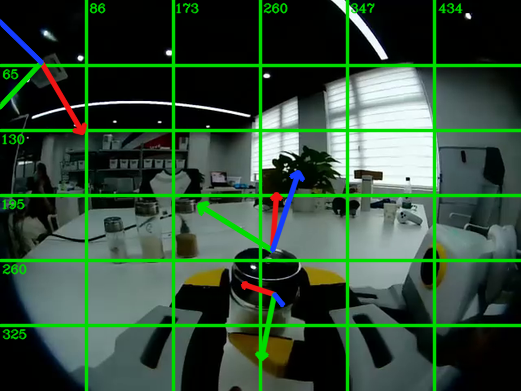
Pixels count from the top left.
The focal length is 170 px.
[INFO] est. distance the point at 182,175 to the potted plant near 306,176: 84.3 cm
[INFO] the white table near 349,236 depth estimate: 48.3 cm
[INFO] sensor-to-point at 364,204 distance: 93.1 cm
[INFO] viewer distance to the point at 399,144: 163.3 cm
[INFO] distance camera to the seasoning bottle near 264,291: 8.6 cm
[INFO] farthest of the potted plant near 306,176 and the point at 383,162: The point at 383,162
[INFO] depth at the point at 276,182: 97.5 cm
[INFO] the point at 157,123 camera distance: 416.2 cm
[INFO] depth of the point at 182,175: 111.9 cm
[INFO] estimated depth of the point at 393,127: 167.4 cm
